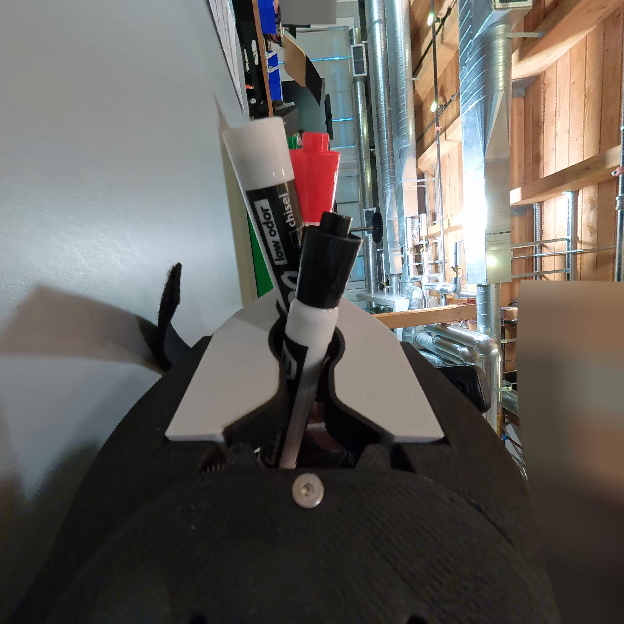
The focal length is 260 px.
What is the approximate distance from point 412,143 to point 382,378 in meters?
5.625

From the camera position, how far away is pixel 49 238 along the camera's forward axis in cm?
8.0

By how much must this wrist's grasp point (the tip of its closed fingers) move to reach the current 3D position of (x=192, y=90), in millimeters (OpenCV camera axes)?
(-106, -189, 90)

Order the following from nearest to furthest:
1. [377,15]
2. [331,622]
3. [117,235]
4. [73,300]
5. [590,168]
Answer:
[331,622], [73,300], [117,235], [590,168], [377,15]

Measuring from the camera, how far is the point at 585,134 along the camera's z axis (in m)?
2.349

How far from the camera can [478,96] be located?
2409 mm

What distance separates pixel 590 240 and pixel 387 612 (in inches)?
139.43

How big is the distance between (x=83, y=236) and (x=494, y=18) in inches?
141.42

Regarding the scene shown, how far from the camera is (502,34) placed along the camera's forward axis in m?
2.255

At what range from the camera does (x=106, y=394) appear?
96 millimetres

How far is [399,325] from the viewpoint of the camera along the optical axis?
10.291 ft

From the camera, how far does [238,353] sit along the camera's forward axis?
0.088 metres

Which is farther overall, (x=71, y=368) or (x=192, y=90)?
(x=192, y=90)

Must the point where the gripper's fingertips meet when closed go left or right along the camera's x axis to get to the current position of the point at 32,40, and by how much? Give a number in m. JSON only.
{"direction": "left", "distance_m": 0.086}

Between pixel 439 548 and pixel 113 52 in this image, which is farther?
pixel 113 52

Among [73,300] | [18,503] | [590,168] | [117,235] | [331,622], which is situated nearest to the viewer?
[331,622]

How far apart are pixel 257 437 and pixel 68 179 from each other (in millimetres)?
107

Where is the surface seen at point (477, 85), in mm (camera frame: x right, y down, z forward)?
(1527, -2081, 2410)

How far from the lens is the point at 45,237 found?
0.079 metres

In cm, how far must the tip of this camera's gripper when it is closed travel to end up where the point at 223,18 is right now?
58.9

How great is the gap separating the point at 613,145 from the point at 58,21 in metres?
3.536

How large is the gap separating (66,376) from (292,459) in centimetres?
8.3

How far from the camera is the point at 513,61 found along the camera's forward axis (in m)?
2.570

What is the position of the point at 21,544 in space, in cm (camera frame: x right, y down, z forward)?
(-7.1, 5.7, 6.4)

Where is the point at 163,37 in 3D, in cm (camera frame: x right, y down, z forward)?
(-10.4, -19.3, 18.4)

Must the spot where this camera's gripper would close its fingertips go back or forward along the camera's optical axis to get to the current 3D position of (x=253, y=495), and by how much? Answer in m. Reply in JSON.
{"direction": "back", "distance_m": 0.095}
